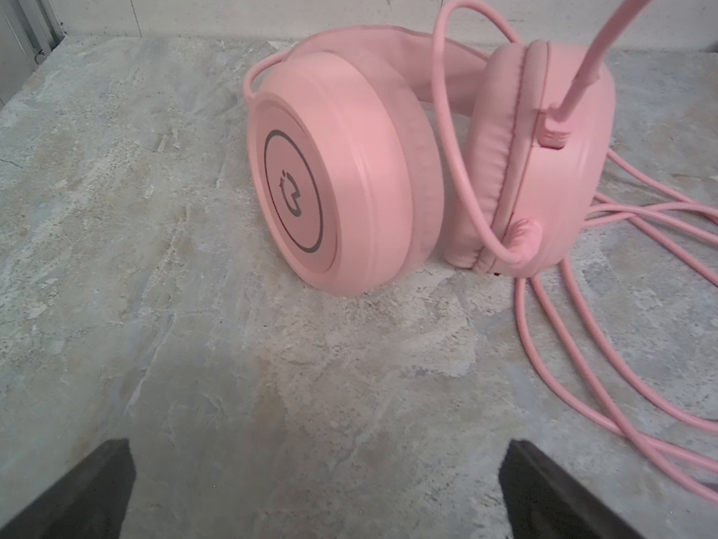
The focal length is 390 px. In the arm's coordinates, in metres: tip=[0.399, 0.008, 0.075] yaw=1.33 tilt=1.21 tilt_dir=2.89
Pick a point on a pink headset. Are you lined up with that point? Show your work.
Pink headset: at (344, 177)
Spot straight below the gripper: (310, 518)
Error right in the image ≈ 0.012 m
Error up in the image ≈ 0.084 m
Image right, in the arm's axes = (cos(yaw), sin(yaw)) = (cos(1.33), sin(1.33)) = (0.238, 0.971)
Image up, in the arm's axes = (-sin(yaw), cos(yaw)) = (-0.971, 0.238)
Move = error right × image right + error up × image up = 0.012 × (0.238, 0.971) + 0.084 × (-0.971, 0.238) = (-0.079, 0.032) m
Goal = tip + move = (0.399, 0.008) + (-0.079, 0.032) = (0.320, 0.040) m
Distance to move = √((-0.079)² + 0.032²) = 0.085 m
Lined up (within 0.02 m)? 0.085 ≥ 0.02, so no
